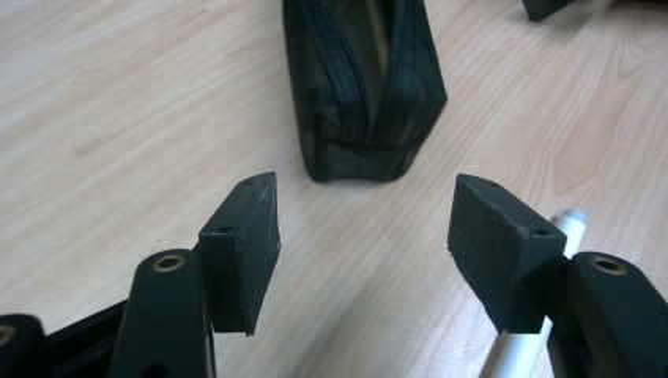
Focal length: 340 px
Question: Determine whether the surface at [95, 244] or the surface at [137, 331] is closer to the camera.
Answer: The surface at [137, 331].

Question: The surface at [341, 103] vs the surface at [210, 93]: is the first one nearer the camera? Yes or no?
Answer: Yes.

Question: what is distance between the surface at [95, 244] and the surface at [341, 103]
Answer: 13.9 centimetres.

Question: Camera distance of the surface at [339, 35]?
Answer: 14.6 centimetres.

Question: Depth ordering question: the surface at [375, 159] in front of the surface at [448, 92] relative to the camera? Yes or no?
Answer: Yes.

